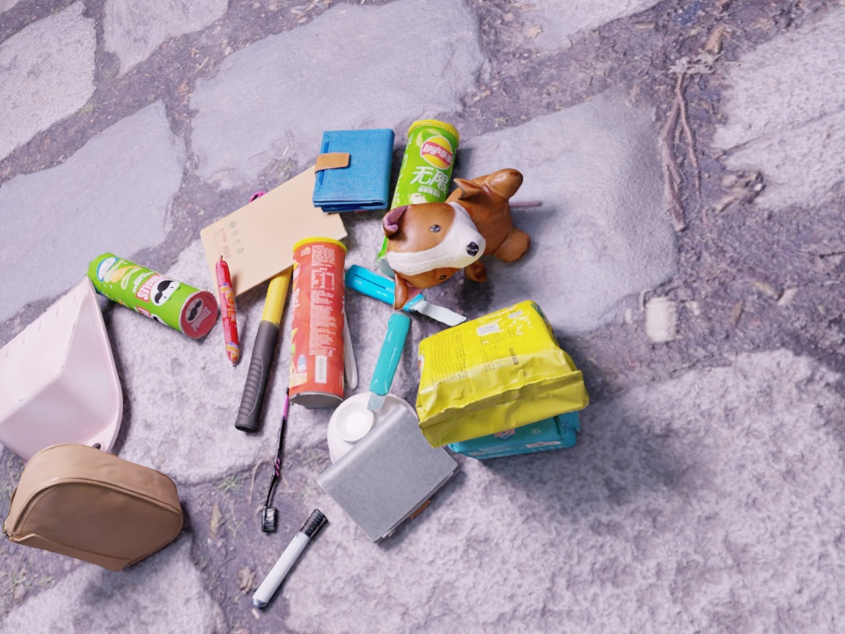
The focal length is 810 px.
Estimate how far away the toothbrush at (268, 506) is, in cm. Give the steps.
Opposite edges: (286, 391), (270, 533)
Actual span across the view ≈ 17.9 cm
Apparent span = √((286 - 270)² + (533 - 391)²) = 143 px
Distance = focal length × actual span / apparent span = 810 × 17.9 / 143 = 101.4 cm
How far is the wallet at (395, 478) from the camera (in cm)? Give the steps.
Opposite edges: (326, 493), (414, 410)
Actual span across the view ≈ 13.4 cm
Apparent span = √((414 - 326)² + (493 - 410)²) = 121 px
Distance = focal length × actual span / apparent span = 810 × 13.4 / 121 = 89.7 cm
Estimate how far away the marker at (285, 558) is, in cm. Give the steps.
Opposite edges: (322, 512), (255, 606)
Actual span across the view ≈ 13.5 cm
Apparent span = √((322 - 255)² + (606 - 512)²) = 115 px
Distance = focal length × actual span / apparent span = 810 × 13.5 / 115 = 95.1 cm
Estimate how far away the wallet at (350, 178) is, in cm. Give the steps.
Opposite edges: (353, 130), (353, 211)
Actual span across the view ≈ 11.2 cm
Apparent span = 211 - 130 = 81 px
Distance = focal length × actual span / apparent span = 810 × 11.2 / 81 = 112.0 cm
